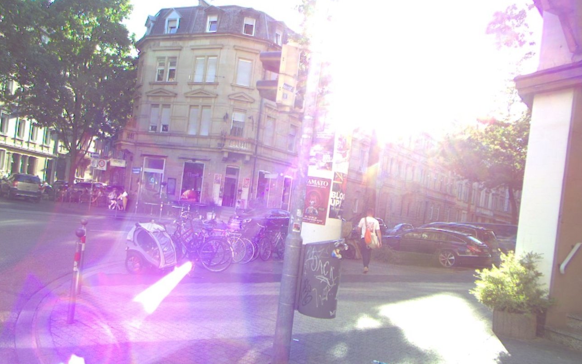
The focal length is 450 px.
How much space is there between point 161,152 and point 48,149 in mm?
24861

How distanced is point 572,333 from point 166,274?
6508mm

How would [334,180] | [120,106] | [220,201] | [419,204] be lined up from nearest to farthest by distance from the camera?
[334,180], [220,201], [120,106], [419,204]

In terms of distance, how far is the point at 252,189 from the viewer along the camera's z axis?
1249 inches

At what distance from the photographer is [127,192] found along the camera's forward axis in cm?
3446

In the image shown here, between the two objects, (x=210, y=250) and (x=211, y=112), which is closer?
(x=210, y=250)

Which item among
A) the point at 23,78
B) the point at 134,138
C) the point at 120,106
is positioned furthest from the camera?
the point at 120,106

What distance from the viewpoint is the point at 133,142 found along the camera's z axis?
33.3 metres

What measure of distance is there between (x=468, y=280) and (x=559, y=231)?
7587 mm

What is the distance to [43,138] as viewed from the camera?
1893 inches

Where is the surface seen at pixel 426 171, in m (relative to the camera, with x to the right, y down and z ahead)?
(16.47, -1.22, 57.26)

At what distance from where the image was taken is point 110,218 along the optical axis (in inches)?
922

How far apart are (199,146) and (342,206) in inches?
815

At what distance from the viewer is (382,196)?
48.0 metres

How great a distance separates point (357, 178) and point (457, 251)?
26.7 meters

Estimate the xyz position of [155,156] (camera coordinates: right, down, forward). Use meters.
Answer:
(-10.02, -1.83, 32.41)

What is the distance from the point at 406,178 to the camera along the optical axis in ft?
175

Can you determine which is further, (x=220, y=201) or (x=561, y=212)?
(x=220, y=201)

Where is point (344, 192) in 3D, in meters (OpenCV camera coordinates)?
(1.44, 0.27, 12.51)

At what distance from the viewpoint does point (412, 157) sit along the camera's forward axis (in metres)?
53.5

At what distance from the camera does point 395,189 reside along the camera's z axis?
50871 mm

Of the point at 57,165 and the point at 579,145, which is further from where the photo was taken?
the point at 57,165

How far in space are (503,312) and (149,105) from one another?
3089 centimetres
